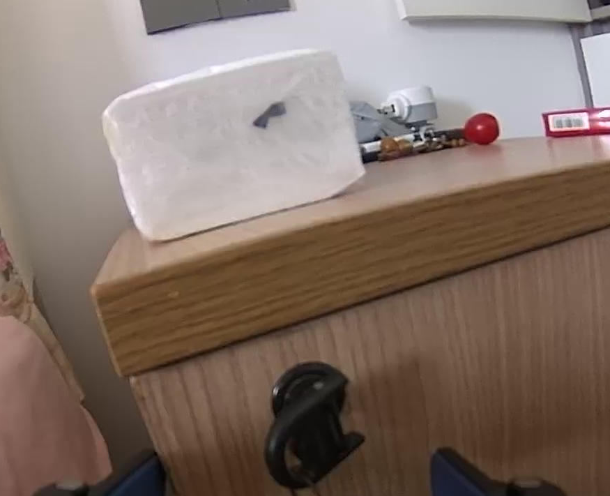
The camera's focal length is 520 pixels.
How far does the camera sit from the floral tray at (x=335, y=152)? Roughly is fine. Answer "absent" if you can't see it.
absent
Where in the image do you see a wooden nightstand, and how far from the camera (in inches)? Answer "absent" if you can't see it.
(x=484, y=319), 7 inches
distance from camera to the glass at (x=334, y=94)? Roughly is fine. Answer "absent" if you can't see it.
absent
